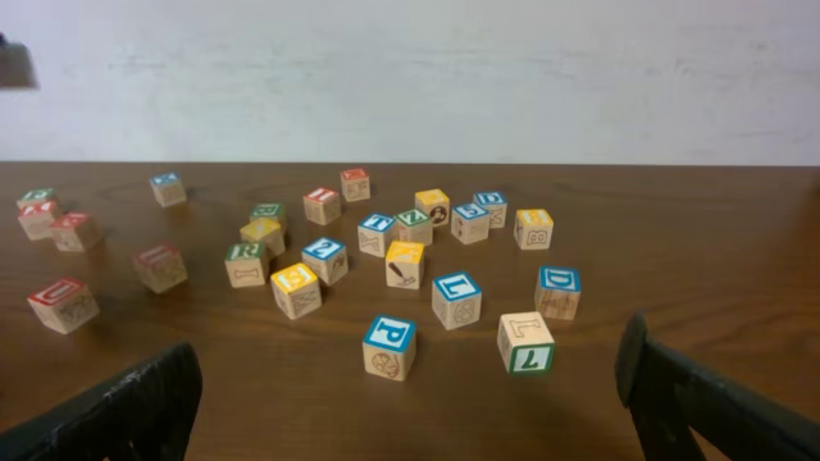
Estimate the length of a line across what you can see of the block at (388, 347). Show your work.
Actual span ~ 4.1 cm
Edges: (383, 376), (395, 318)
Span in pixels = sqrt((395 - 383)**2 + (376 - 318)**2) = 59 px
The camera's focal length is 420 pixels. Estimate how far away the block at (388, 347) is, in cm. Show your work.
Distance = focal length * actual span / span in pixels = 420 * 4.1 / 59 = 29.2 cm
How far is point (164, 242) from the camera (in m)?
0.452
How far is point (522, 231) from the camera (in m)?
0.426
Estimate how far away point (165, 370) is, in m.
0.081
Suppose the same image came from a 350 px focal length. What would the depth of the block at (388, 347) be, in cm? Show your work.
Distance = focal length * actual span / span in pixels = 350 * 4.1 / 59 = 24.3 cm
